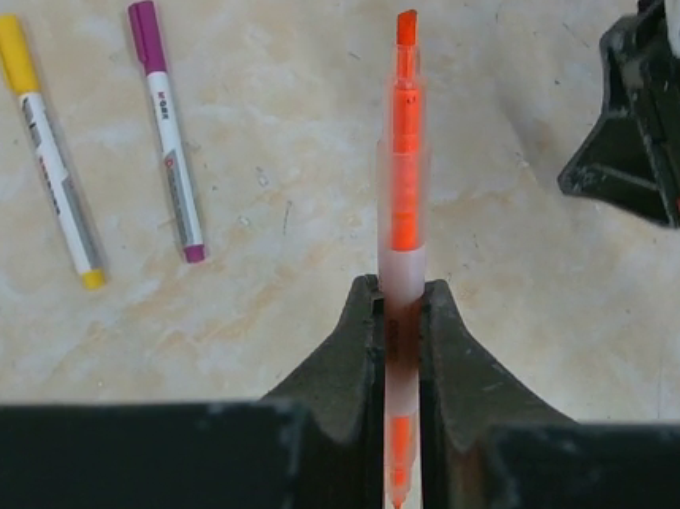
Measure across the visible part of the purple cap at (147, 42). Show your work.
Physical span ~ 3.8 cm
Opposite edges: (140, 3), (153, 71)
Span in pixels = sqrt((153 - 140)**2 + (71 - 3)**2) = 69 px
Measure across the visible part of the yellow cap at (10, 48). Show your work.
Physical span ~ 4.0 cm
Opposite edges: (0, 17), (25, 92)
Span in pixels = sqrt((25 - 0)**2 + (92 - 17)**2) = 79 px
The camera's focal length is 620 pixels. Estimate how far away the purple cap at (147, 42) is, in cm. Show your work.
Distance from the camera = focal length * physical span / span in pixels = 620 * 3.8 / 69 = 34.1 cm
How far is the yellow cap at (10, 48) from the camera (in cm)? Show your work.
Distance from the camera = focal length * physical span / span in pixels = 620 * 4.0 / 79 = 31.4 cm
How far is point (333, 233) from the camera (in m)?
0.34
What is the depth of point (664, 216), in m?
0.30
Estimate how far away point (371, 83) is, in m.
0.36
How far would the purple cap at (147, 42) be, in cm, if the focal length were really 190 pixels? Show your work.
Distance from the camera = focal length * physical span / span in pixels = 190 * 3.8 / 69 = 10.5 cm
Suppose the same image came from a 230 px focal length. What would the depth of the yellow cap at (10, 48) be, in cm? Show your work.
Distance from the camera = focal length * physical span / span in pixels = 230 * 4.0 / 79 = 11.6 cm
